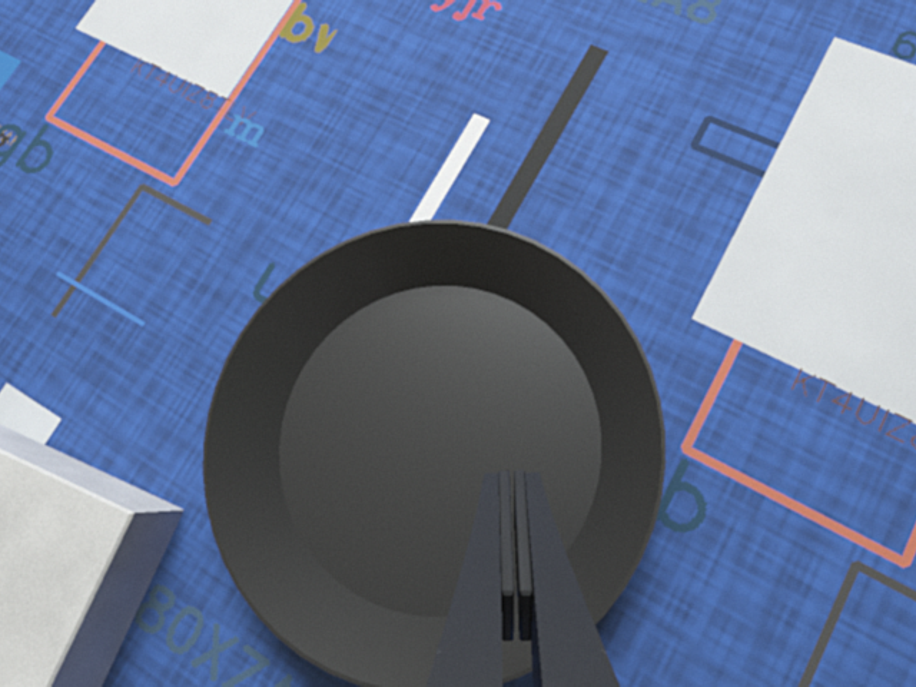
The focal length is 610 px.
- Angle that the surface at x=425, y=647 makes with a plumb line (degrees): 41
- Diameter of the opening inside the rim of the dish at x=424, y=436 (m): 0.139
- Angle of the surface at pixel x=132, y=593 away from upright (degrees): 0
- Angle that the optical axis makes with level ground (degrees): 74
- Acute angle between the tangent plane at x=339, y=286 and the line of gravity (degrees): 41
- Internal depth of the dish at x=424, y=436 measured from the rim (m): 0.018
